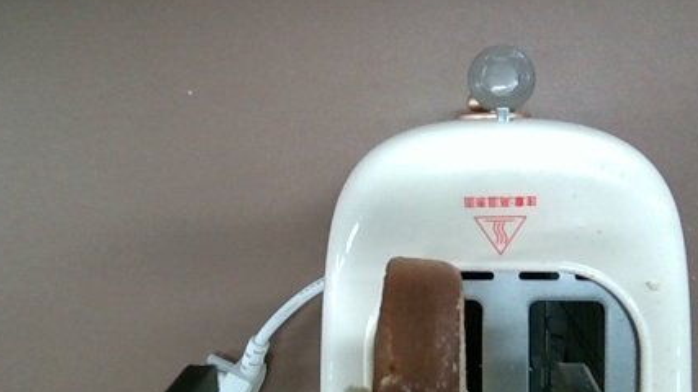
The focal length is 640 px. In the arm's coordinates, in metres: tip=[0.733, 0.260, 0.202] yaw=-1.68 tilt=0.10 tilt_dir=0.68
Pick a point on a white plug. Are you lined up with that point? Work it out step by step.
White plug: pixel (239, 386)
Going straight down, the gripper lands at: (387, 383)
Error right in the picture ~ -0.112 m
Error up in the picture ~ -0.077 m
Picture right, in the arm's axes = (cos(yaw), sin(yaw)) = (cos(-1.68), sin(-1.68)) = (-0.109, -0.994)
Picture up, in the arm's axes = (-sin(yaw), cos(yaw)) = (0.994, -0.109)
Move = error right * picture right + error up * picture up = -0.112 * (-0.109, -0.994) + (-0.077) * (0.994, -0.109) = (-0.064, 0.120) m
Target = tip + move = (0.733, 0.260) + (-0.064, 0.120) = (0.669, 0.380) m
Distance to move = sqrt((-0.064)**2 + 0.120**2) = 0.136 m
Lined up (within 0.02 m)? 0.136 >= 0.02, so no
